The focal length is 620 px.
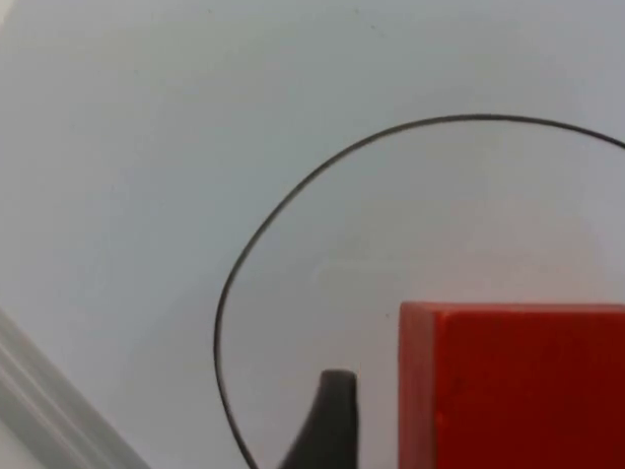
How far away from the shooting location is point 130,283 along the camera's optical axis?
6.10 inches

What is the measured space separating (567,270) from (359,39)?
0.079 m

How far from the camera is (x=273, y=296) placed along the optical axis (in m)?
0.154

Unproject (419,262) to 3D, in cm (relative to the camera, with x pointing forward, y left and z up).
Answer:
(15.5, -2.7, -0.7)

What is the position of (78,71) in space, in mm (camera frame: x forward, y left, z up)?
(162, 60, 42)

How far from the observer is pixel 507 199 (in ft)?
0.514

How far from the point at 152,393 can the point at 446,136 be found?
0.098 m

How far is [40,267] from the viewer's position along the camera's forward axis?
0.156 metres

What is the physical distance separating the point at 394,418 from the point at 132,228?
0.263 feet

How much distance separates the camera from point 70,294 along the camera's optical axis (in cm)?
15.5

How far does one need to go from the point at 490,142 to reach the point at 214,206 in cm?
7.2

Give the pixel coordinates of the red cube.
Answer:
(514, 390)

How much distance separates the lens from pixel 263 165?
15.9 centimetres

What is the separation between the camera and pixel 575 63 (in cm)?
16.1

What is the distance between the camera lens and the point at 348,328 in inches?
6.02
